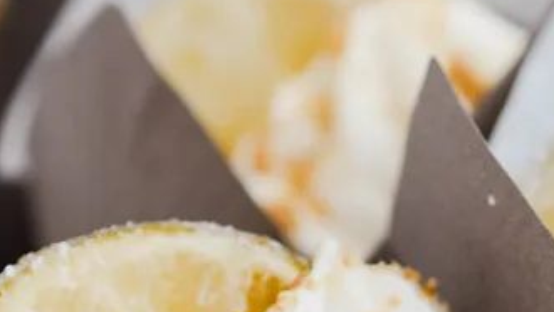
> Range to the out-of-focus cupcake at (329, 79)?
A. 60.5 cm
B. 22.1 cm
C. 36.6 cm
C
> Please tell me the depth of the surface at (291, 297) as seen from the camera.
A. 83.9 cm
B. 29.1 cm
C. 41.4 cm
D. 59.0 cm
B
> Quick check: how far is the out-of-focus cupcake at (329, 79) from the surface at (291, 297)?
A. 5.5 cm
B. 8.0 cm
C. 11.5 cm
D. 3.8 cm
B
